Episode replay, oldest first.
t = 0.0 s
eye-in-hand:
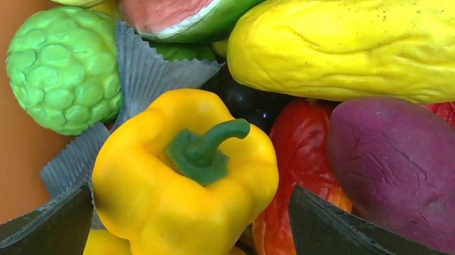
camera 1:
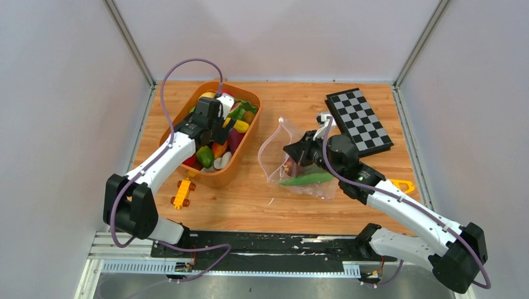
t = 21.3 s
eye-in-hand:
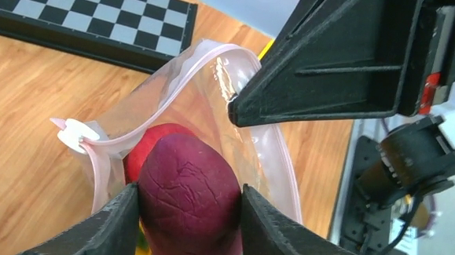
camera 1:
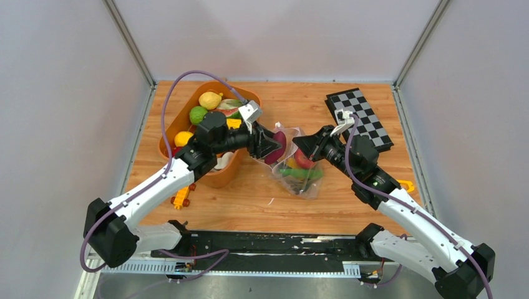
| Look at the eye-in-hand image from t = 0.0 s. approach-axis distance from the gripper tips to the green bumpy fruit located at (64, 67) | 2.4 inches |
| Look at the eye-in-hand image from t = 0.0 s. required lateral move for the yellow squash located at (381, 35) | right |
